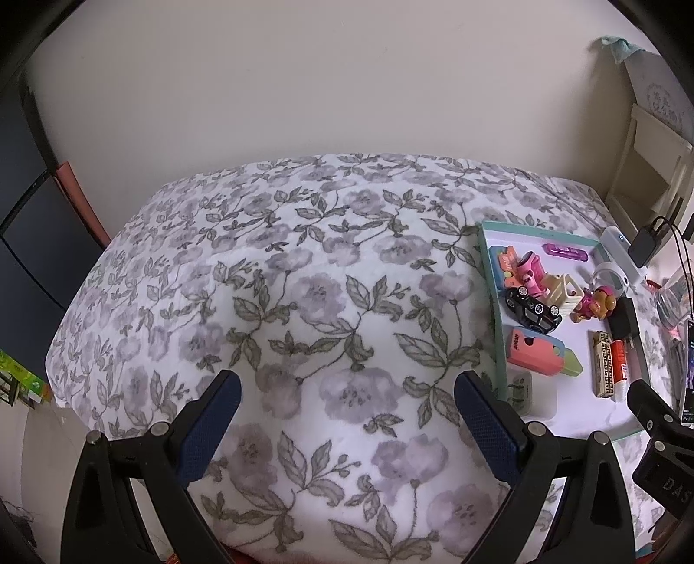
[INFO] the spot at (151, 170) depth value (centimeters): 67
[INFO] the spot at (489, 267) depth from viewpoint (centimeters): 28
[INFO] depth order the spot at (331, 251) vs the spot at (544, 323) - farther: spot at (331, 251)
[INFO] shallower of the spot at (172, 115) and the spot at (557, 174): spot at (557, 174)
[INFO] direct distance the spot at (450, 166)–the spot at (151, 170) (centimeters): 94
[INFO] est. distance the spot at (557, 174) to the spot at (331, 251) (centimeters): 58
[INFO] the spot at (172, 115) ↔ the spot at (489, 267) distance (centimeters): 86
[INFO] the spot at (450, 166) observed depth (centimeters): 47
